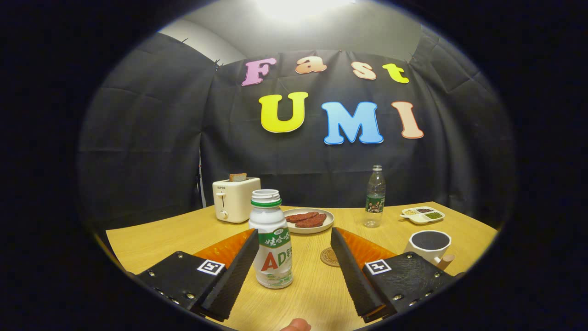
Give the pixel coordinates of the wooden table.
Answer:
[152, 243]

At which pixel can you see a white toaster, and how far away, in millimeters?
[234, 199], 449 millimeters

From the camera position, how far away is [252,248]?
0.12 m

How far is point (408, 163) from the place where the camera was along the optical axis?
71.8 cm

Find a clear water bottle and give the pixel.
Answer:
(375, 196)

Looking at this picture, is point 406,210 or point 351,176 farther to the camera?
point 351,176

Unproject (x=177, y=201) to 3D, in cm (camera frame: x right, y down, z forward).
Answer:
(-71.7, 20.4, 67.0)

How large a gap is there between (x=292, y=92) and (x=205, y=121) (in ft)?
2.09

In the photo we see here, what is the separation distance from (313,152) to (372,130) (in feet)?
1.25

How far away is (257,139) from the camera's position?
87.8cm

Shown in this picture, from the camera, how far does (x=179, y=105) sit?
633 millimetres

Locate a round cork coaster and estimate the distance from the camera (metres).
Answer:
[328, 256], 0.260 metres

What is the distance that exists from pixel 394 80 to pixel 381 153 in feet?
2.21

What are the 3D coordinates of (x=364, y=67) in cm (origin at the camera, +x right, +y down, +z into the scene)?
(49.2, -87.4, 76.0)

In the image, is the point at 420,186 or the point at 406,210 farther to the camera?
the point at 420,186

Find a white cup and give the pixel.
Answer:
[431,245]

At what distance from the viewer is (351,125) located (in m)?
0.80

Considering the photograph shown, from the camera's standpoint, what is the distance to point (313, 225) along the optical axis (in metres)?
0.41

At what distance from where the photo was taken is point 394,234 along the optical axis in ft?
1.05

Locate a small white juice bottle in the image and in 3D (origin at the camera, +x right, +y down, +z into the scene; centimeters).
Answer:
[273,238], at (-2.8, 8.8, 15.4)

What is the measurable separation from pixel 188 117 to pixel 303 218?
958mm

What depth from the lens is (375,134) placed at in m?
0.77

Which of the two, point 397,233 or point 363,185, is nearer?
point 397,233
